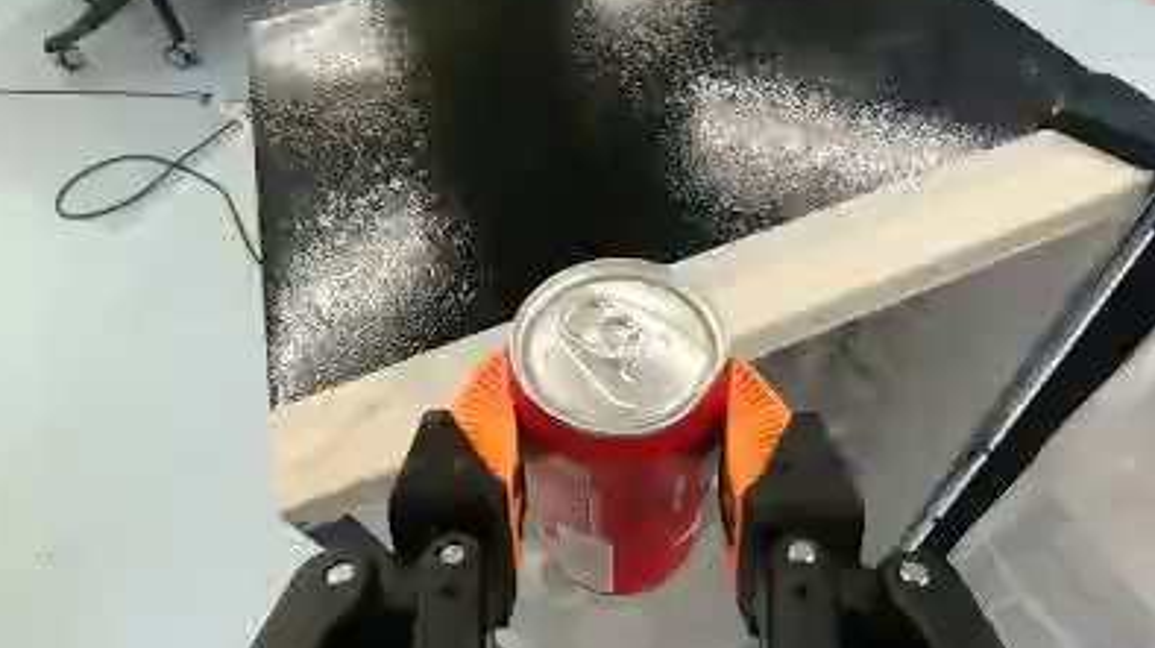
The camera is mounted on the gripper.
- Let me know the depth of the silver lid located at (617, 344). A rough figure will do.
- 17 centimeters
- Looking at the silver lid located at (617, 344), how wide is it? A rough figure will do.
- 5 centimeters
